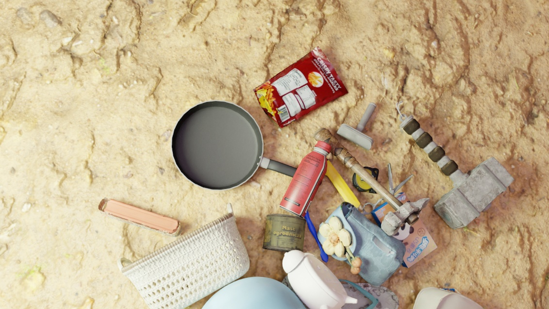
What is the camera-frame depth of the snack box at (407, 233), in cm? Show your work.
Opposite edges: (385, 202), (420, 259)
Physical span across the view ≈ 15.6 cm
Span in pixels = √((420 - 385)² + (259 - 202)²) = 67 px
Focal length ≈ 450 px
Depth = focal length · physical span / span in pixels = 450 · 15.6 / 67 = 104.8 cm
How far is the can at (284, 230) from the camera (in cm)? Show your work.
Opposite edges: (264, 232), (304, 232)
Physical span across the view ≈ 8.8 cm
Span in pixels = 304 - 264 = 40 px
Depth = focal length · physical span / span in pixels = 450 · 8.8 / 40 = 99.0 cm
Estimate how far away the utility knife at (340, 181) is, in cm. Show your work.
Opposite edges: (327, 164), (359, 207)
Physical span across the view ≈ 12.5 cm
Span in pixels = √((359 - 327)² + (207 - 164)²) = 54 px
Depth = focal length · physical span / span in pixels = 450 · 12.5 / 54 = 104.2 cm
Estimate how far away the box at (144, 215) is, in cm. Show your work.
Opposite edges: (99, 204), (180, 230)
Physical span across the view ≈ 18.8 cm
Span in pixels = √((180 - 99)² + (230 - 204)²) = 85 px
Depth = focal length · physical span / span in pixels = 450 · 18.8 / 85 = 99.5 cm
